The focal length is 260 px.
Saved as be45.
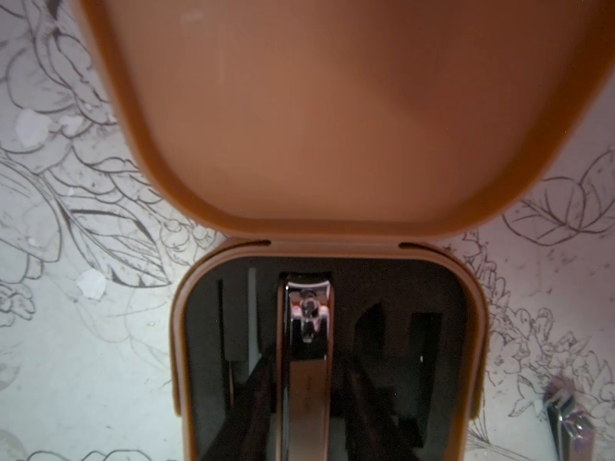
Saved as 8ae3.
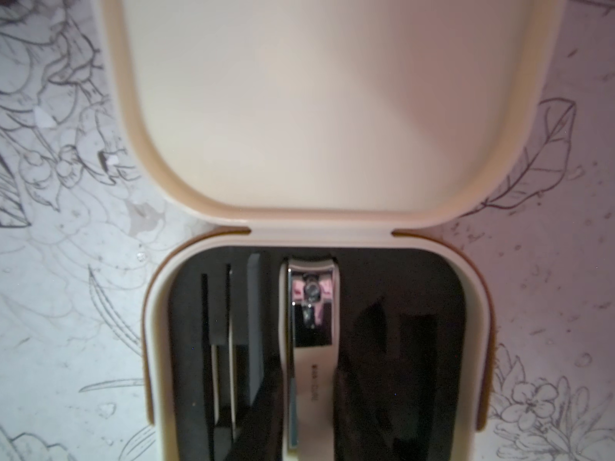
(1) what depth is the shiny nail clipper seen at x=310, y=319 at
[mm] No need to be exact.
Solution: approximately 85 millimeters
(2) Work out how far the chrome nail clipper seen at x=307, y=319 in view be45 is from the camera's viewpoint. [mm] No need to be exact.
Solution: approximately 84 millimeters
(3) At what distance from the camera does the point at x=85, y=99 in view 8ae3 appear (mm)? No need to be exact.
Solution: approximately 87 millimeters
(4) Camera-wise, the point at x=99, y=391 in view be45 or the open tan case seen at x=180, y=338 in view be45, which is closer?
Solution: the open tan case seen at x=180, y=338 in view be45
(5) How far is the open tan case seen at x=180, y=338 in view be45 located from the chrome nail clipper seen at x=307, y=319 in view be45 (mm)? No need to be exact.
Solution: approximately 43 millimeters
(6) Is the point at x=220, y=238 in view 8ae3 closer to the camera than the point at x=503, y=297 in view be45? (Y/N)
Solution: Y
